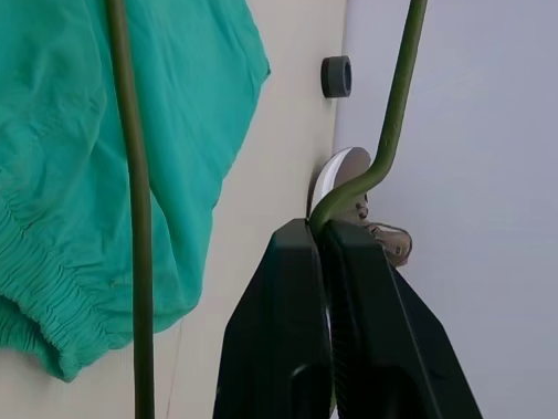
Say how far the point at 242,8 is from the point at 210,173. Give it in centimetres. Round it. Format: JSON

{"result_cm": 17}

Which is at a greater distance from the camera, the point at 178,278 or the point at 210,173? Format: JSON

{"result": "point at 210,173"}

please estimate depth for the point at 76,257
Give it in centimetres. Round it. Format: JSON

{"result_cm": 20}

